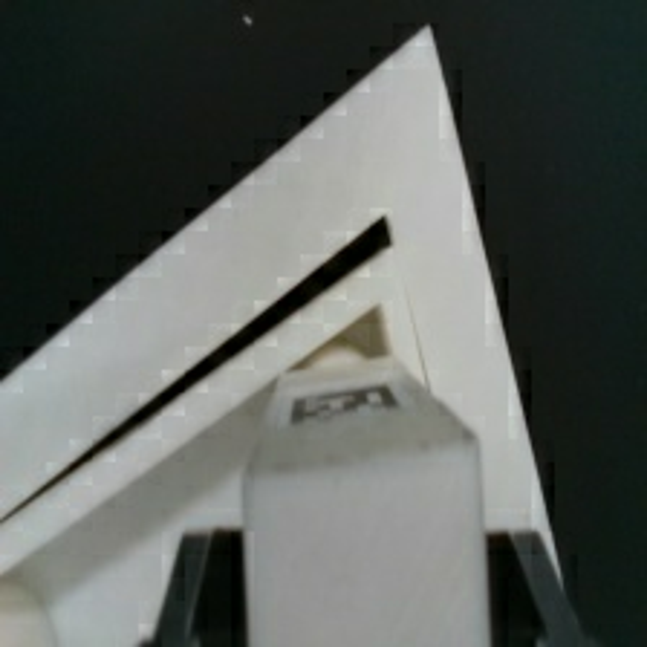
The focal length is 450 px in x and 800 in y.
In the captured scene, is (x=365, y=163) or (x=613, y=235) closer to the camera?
(x=365, y=163)

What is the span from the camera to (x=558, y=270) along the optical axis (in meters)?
0.140

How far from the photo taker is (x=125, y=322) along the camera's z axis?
0.396ft

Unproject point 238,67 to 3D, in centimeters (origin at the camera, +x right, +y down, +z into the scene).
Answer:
(-2.8, -4.4, 14.3)

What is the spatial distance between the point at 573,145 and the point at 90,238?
0.152m

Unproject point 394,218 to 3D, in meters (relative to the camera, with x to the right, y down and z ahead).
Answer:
(0.017, -0.014, 0.114)

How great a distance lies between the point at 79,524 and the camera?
154 mm

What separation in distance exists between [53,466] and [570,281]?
15.3 cm

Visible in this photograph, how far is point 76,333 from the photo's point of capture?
12.2 cm

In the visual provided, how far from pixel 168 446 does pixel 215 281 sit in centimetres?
2.8

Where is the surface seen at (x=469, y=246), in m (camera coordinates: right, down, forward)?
(0.035, -0.010, 0.113)

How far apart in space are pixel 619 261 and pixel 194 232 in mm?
124

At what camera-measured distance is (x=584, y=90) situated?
0.135 meters

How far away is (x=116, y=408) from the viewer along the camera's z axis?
123 millimetres

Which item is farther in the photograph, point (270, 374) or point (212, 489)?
point (212, 489)

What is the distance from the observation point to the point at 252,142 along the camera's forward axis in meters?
0.144

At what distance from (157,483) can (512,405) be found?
0.110 meters

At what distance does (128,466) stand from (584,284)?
0.136 metres

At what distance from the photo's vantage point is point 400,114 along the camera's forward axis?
112 millimetres

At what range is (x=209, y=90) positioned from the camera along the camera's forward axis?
0.472ft
